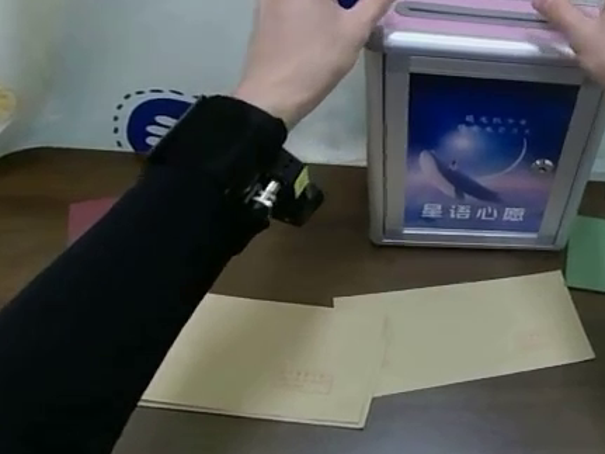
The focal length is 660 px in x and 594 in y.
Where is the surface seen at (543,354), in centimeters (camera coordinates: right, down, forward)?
(20.9, 13.1, 57.0)

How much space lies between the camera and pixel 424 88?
1.657 feet

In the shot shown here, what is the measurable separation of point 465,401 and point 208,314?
24.0 centimetres

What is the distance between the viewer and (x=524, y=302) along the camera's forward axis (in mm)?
611

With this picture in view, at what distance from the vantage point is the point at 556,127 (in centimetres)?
51.4

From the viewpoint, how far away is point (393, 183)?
59.8cm

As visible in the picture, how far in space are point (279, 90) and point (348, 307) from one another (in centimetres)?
28.5

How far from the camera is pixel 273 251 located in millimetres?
701

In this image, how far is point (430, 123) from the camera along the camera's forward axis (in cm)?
53.4

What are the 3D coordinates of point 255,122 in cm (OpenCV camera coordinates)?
(-2.5, -6.4, 38.7)

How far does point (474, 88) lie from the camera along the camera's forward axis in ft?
1.634

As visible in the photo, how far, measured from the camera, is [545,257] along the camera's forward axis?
0.646 meters

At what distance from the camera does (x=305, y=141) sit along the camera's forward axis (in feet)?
2.525

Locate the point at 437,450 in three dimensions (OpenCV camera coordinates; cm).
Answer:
(10.5, 19.8, 53.4)

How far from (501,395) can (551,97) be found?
0.288 metres

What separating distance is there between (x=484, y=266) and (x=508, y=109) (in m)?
0.209

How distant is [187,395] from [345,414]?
4.93 inches

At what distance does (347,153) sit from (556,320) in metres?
0.322
